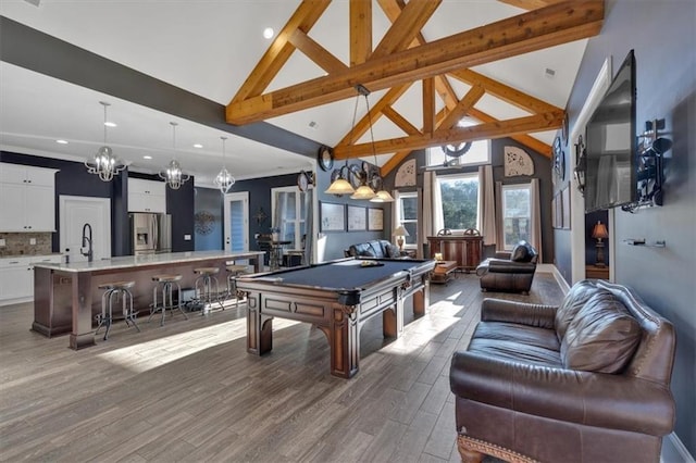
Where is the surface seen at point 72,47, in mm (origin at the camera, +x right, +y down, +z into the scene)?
(-2849, -1905, 3400)

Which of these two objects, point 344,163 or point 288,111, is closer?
point 288,111

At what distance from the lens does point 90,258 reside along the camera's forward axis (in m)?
4.77

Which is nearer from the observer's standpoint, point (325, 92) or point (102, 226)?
point (325, 92)

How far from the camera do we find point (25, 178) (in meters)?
5.67

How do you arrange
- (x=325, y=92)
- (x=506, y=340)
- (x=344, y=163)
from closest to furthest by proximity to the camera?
(x=506, y=340) < (x=325, y=92) < (x=344, y=163)

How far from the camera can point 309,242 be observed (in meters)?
7.62

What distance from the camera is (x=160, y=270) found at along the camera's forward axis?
4.92m

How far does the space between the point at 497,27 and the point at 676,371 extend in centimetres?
305

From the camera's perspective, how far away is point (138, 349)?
137 inches

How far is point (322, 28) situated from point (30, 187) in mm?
5697

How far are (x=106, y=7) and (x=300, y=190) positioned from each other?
17.4ft

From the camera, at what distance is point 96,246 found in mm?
6852

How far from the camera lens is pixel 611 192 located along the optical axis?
6.37 feet

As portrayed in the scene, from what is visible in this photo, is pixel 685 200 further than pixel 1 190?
No

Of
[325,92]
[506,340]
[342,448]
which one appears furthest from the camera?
[325,92]

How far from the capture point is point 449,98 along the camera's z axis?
25.5 ft

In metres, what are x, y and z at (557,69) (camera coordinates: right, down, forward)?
(2.92, -2.26, 4.58)

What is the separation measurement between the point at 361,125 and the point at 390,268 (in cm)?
482

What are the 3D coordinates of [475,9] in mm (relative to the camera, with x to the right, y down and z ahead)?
(1667, -2902, 4293)

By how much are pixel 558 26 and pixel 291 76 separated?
3.73 m

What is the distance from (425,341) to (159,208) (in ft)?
23.6

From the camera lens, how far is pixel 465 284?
7168mm
